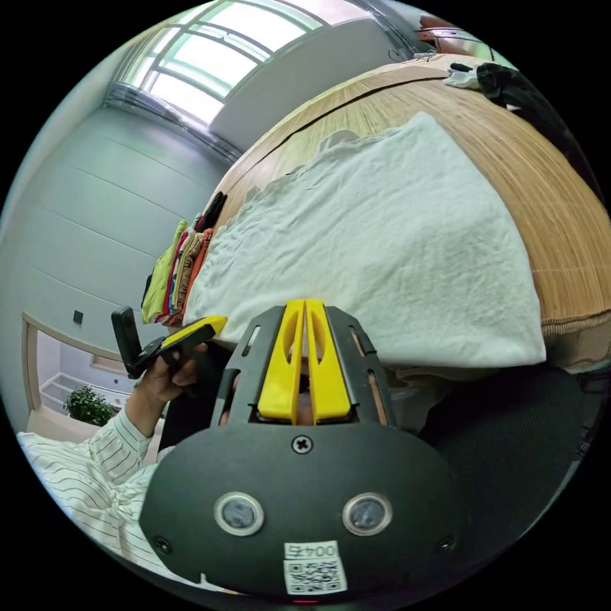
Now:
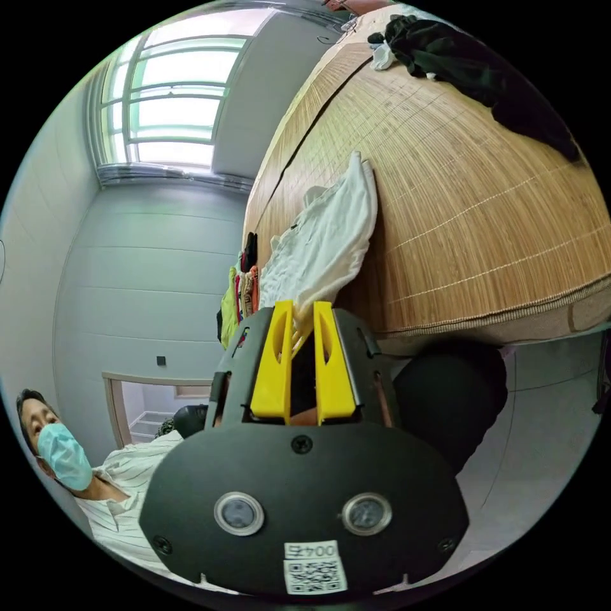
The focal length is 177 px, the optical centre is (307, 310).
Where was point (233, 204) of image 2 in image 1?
[211, 170]
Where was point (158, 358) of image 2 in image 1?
[76, 313]
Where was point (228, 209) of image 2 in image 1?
[204, 172]
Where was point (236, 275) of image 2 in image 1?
[184, 231]
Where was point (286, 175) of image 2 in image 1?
[294, 137]
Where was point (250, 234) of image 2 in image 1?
[219, 194]
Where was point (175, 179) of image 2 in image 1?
[170, 122]
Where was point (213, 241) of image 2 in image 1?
[175, 200]
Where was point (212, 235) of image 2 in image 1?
[177, 193]
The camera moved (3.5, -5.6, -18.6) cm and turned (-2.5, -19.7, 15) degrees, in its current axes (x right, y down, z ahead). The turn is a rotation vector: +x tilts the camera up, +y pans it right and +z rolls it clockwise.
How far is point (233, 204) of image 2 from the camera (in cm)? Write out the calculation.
Match in image 1: (211, 170)
Lens distortion: too large to triangulate
Estimated depth ~ 231.2 cm
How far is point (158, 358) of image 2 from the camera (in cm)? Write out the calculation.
Match in image 1: (76, 313)
Lens distortion: too large to triangulate
Estimated depth ~ 156.9 cm
